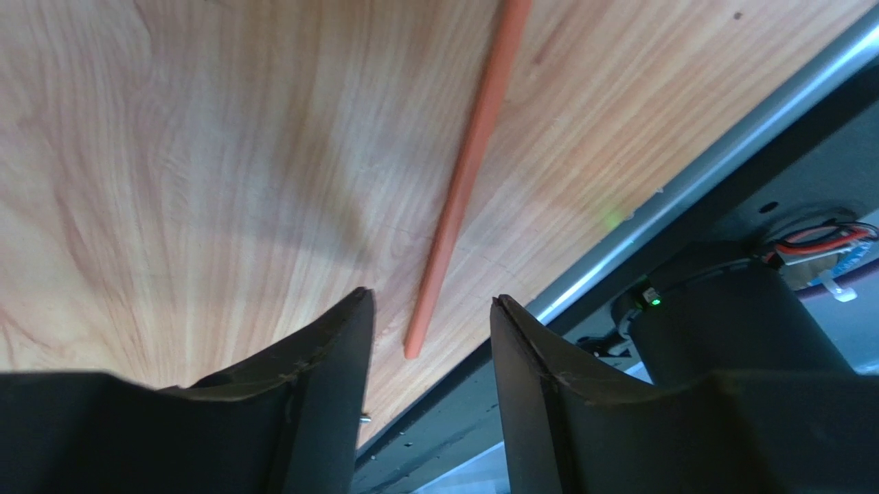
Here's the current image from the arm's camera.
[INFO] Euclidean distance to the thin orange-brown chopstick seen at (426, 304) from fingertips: 2.9 centimeters
